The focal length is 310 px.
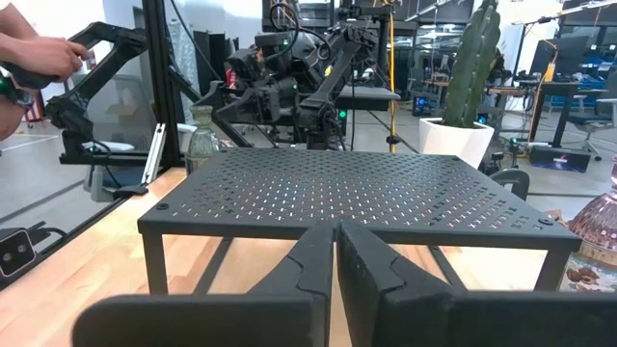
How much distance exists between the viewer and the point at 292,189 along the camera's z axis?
0.972 ft

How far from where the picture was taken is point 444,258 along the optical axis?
0.43m

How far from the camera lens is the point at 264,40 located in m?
0.58

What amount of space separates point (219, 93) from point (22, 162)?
4.07m

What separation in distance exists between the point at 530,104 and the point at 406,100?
1.75m

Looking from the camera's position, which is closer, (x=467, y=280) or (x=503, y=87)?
(x=467, y=280)

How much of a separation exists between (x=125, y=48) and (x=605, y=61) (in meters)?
5.29

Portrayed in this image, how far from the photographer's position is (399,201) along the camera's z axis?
0.28m

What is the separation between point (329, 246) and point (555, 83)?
4.63 m

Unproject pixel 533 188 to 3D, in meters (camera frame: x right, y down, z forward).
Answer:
(2.306, 0.134, 3.146)

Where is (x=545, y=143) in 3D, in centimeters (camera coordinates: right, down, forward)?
(318.6, -42.7, 413.2)

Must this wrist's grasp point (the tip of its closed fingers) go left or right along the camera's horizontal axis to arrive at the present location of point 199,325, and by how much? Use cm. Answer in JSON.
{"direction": "left", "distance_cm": 2.3}

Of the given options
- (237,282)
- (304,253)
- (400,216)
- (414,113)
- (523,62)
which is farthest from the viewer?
(414,113)

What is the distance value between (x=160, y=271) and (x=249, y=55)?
0.42m

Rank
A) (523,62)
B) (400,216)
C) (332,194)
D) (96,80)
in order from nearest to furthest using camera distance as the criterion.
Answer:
(400,216), (332,194), (96,80), (523,62)

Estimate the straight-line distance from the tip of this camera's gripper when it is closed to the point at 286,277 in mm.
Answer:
48

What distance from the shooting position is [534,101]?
3.68 metres

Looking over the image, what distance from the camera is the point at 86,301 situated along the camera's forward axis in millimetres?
337

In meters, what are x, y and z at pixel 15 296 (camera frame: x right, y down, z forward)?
(-0.319, 0.133, 0.342)

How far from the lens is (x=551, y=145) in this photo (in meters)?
3.98

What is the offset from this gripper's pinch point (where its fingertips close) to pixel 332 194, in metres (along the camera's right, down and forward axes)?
(0.013, -0.001, 0.177)

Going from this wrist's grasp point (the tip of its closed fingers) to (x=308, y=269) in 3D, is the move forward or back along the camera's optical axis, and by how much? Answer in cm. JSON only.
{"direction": "back", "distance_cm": 4.2}

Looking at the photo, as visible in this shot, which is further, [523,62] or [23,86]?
[523,62]

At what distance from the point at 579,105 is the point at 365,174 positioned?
540.4 cm

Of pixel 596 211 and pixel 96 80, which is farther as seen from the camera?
pixel 96 80

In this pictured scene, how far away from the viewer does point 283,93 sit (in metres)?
0.63

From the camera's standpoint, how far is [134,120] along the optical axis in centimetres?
158.9
